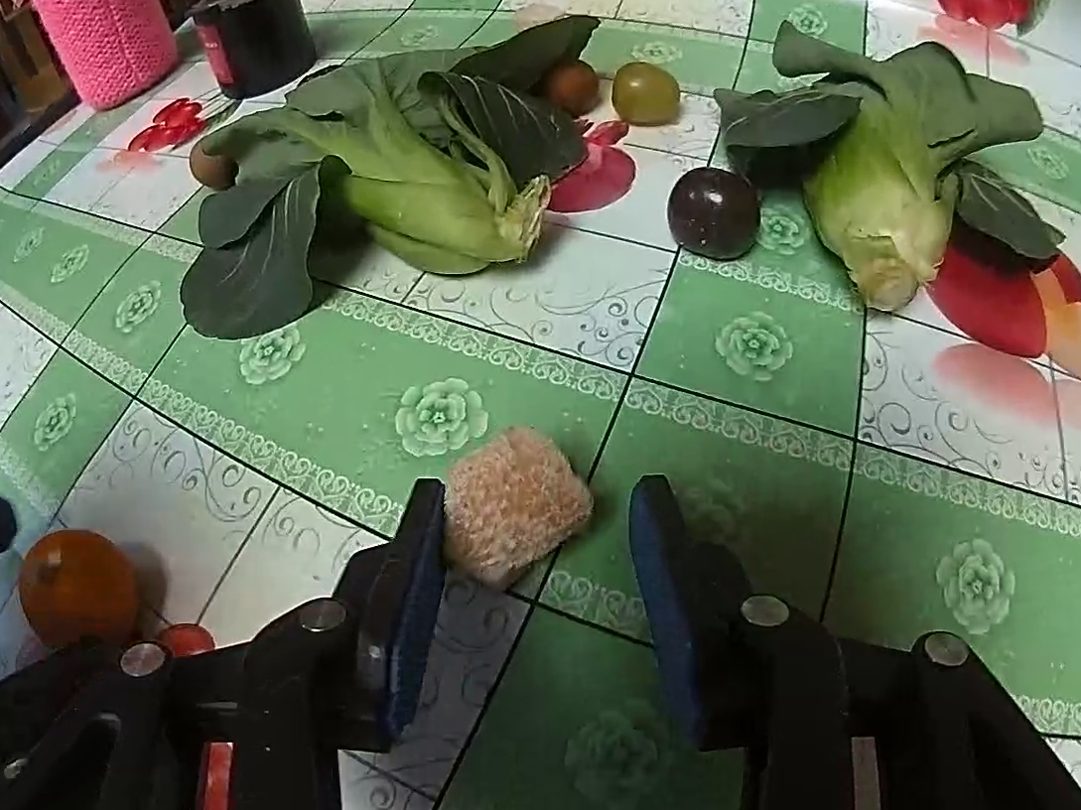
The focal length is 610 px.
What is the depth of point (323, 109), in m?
0.18
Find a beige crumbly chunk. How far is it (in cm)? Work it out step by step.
Pixel: (515, 496)
Edge pixels: (466, 456), (542, 555)
Size in the image = √((542 − 466)² + (555 − 456)²) = 125 px
Real size ≈ 2.4 cm
Distance = focal length × real size ÷ size in the image = 610 × 2.4 ÷ 125 = 11.7 cm
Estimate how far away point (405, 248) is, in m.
0.17
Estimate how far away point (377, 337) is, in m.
0.17
